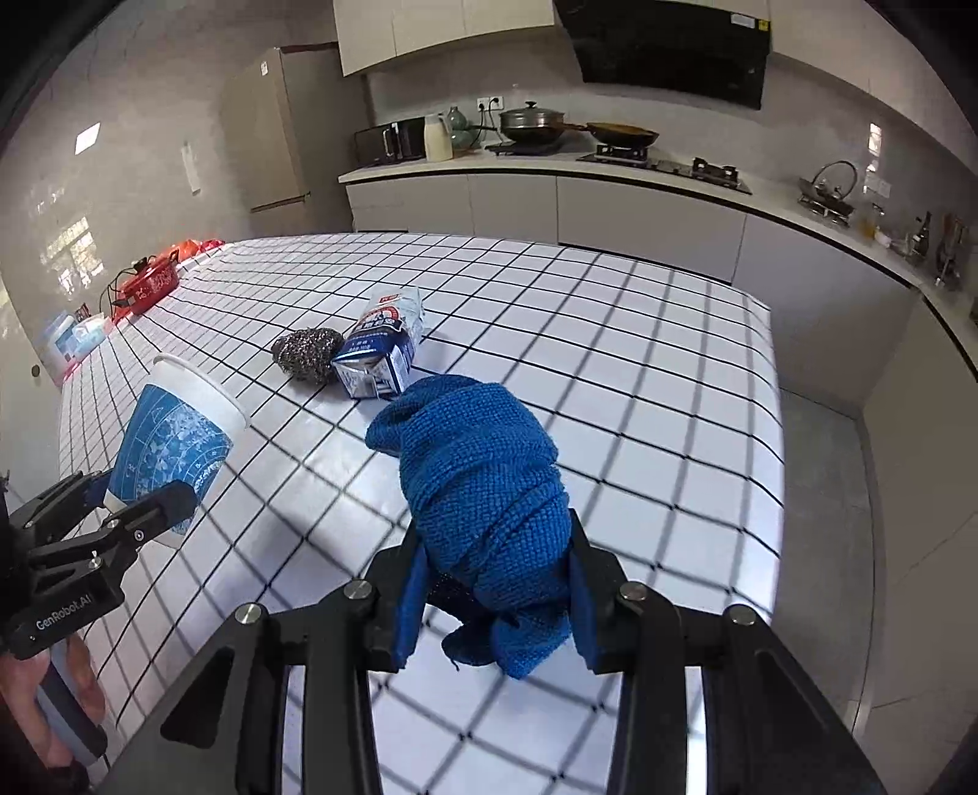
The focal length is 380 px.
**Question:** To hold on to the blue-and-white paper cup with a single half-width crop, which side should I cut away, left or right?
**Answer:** Right.

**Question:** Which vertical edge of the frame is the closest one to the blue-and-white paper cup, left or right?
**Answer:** Left.

